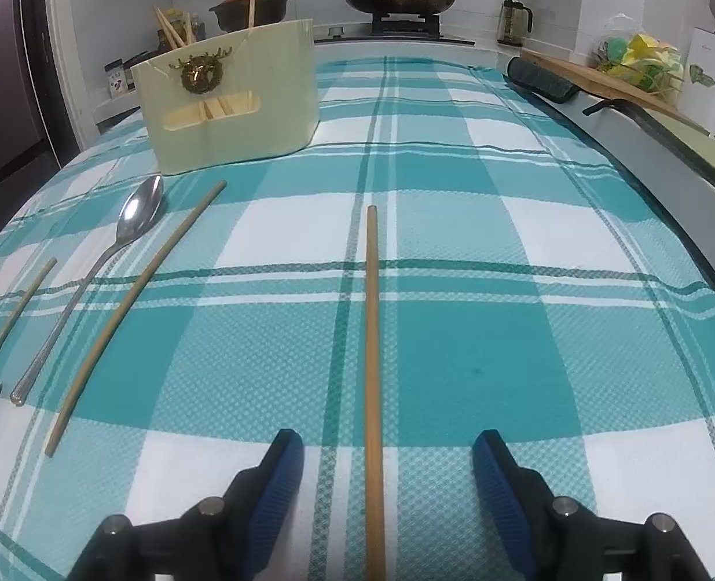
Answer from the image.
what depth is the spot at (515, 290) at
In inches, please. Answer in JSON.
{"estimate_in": 6.5}

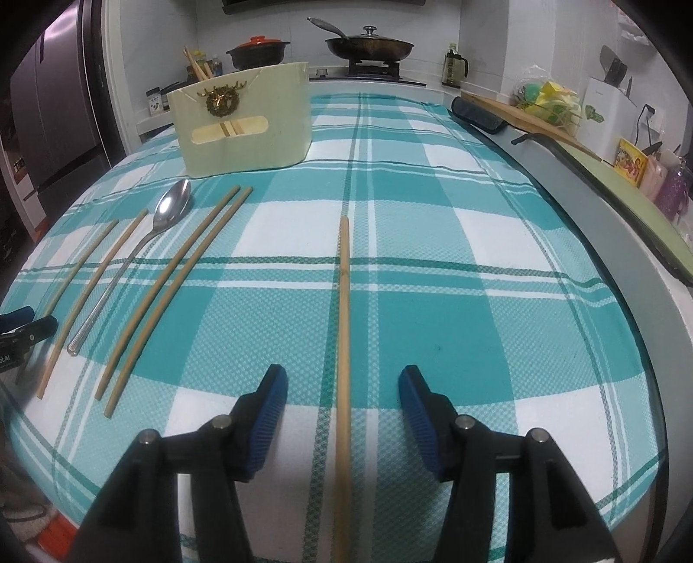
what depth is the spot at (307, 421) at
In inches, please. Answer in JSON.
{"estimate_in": 4.3}

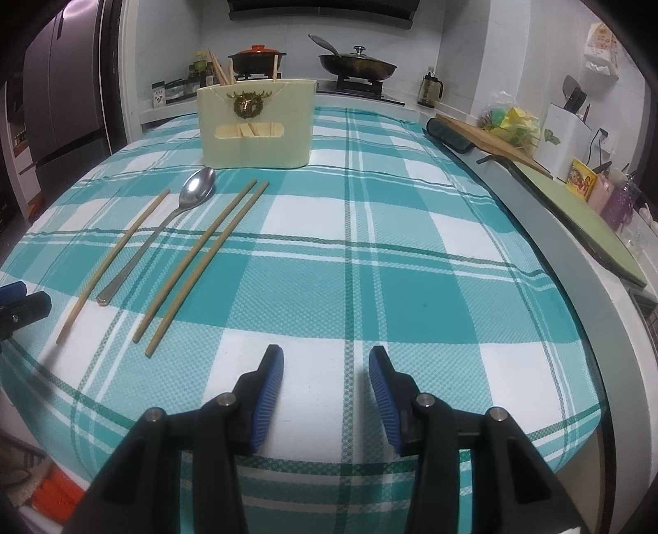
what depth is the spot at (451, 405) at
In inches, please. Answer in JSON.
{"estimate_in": 4.9}

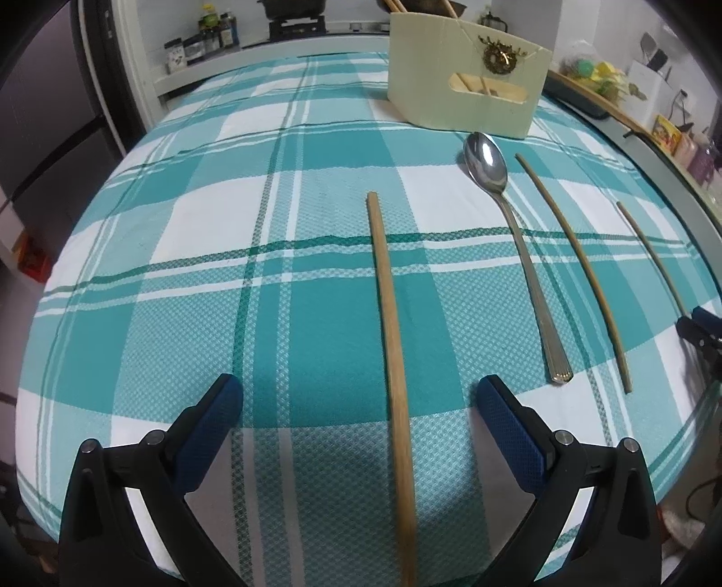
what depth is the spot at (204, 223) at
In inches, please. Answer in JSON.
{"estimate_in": 6.4}

